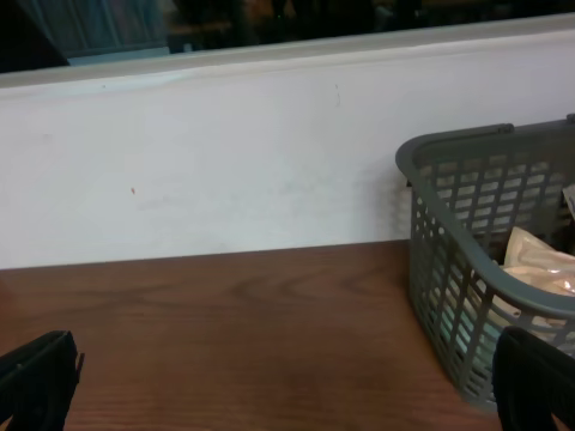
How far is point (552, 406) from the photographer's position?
0.07m

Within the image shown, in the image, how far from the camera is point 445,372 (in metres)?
0.56

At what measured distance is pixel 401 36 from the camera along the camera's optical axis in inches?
22.92

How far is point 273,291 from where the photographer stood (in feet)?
2.27

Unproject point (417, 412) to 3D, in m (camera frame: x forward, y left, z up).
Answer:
(0.522, -0.171, -0.260)

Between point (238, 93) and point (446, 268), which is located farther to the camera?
point (238, 93)

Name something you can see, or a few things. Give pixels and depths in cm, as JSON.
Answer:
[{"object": "white wall", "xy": [234, 156], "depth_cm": 64.3}, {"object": "container", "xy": [451, 298], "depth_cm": 47.3}]

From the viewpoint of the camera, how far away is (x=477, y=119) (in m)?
0.63

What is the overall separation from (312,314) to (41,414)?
59.1cm

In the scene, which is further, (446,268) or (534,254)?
(534,254)

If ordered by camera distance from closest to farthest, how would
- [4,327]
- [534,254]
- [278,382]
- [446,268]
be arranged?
[446,268]
[278,382]
[534,254]
[4,327]

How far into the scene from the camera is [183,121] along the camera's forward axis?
1.967ft

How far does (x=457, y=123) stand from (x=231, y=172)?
37.1cm

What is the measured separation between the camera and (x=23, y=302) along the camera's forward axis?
0.70 m

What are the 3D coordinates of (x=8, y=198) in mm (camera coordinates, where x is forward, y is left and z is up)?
(666, 503, 31)

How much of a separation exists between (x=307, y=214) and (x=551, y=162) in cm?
38.0

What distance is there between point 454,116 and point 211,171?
40.0cm

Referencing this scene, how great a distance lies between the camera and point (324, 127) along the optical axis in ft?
2.04
